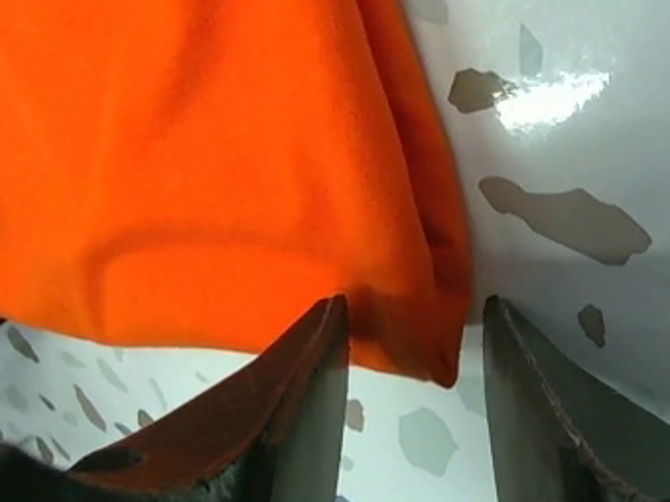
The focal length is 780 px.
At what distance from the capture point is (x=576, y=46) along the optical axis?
0.113m

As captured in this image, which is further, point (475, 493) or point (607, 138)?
point (475, 493)

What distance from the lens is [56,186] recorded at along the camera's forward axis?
20.3cm

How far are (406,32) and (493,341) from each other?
0.056m

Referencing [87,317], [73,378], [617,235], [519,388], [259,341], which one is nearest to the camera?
[519,388]

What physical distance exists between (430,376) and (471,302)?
17 millimetres

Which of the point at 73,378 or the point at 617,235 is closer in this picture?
the point at 617,235

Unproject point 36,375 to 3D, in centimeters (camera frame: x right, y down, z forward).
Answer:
(-11.8, 4.9, 32.5)

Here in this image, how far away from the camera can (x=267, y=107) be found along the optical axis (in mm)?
143

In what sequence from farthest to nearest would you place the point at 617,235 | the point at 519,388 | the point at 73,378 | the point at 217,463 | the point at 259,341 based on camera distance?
1. the point at 73,378
2. the point at 259,341
3. the point at 617,235
4. the point at 519,388
5. the point at 217,463

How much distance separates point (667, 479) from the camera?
6.6 centimetres

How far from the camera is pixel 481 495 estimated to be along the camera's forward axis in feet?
0.585

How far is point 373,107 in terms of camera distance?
0.132 meters

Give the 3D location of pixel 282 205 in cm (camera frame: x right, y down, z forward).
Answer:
(-1.0, -0.9, 15.2)

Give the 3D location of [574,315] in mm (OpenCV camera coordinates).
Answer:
(43, 12, 137)

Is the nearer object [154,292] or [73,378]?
[154,292]

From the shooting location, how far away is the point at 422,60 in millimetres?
133

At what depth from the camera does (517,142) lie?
0.128 meters

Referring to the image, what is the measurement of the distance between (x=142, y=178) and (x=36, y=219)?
5.9cm

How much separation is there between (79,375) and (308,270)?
0.556 feet

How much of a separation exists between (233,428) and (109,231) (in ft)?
0.374

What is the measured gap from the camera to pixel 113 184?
7.11 inches

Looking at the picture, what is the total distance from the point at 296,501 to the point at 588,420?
35 millimetres
